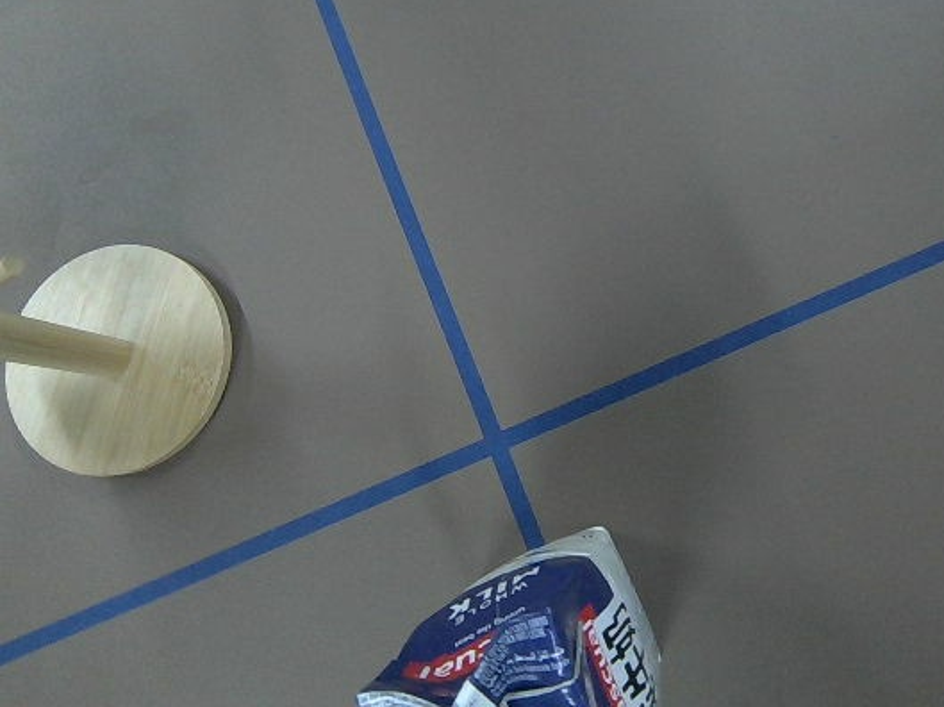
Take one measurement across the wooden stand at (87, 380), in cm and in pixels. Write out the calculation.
Real size ≈ 12.8 cm
Opposite edges: (17, 427), (215, 295)
Size in the image = √((215 − 17)² + (427 − 295)²) = 238 px
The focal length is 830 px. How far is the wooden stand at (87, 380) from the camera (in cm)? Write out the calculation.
Distance from the camera = focal length × real size / size in the image = 830 × 12.8 / 238 = 44.6 cm
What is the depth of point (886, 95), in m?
0.463
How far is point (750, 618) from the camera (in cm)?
41.4
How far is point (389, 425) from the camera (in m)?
0.448
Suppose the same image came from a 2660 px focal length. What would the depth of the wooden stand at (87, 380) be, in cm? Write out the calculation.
Distance from the camera = focal length × real size / size in the image = 2660 × 12.8 / 238 = 143.1 cm
